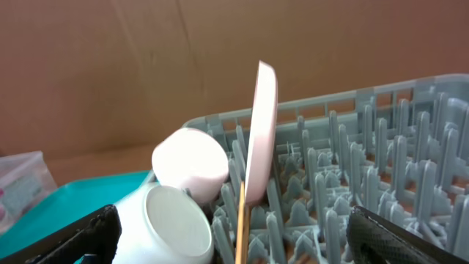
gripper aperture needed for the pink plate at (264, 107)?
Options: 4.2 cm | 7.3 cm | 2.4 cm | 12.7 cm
2.4 cm

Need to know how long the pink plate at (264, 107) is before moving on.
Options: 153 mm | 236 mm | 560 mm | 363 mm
153 mm

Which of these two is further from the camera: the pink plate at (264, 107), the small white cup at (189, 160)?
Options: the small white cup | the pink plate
the small white cup

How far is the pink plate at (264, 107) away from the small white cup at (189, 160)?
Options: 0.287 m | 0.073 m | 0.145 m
0.145 m

